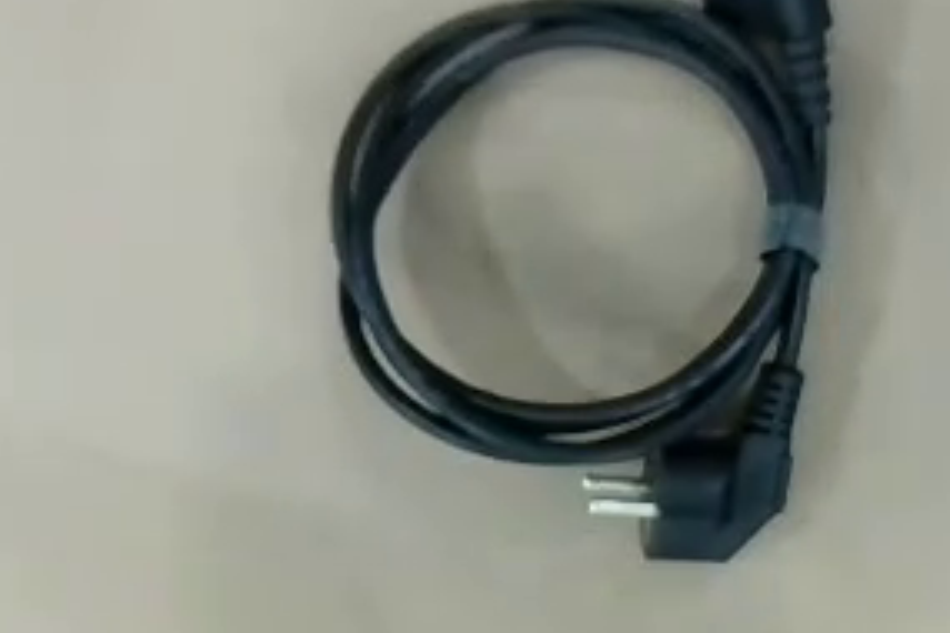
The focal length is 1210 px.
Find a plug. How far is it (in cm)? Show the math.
Location: (708, 494)
Edges: (693, 439), (753, 535)
Size in the image = sqrt((753 - 693)^2 + (535 - 439)^2) = 113 px
True size ≈ 3.2 cm
Distance from the camera = focal length * true size / size in the image = 1210 * 3.2 / 113 = 34.3 cm
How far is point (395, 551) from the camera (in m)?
0.384
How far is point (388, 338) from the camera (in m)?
0.344
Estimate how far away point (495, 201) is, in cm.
37.3
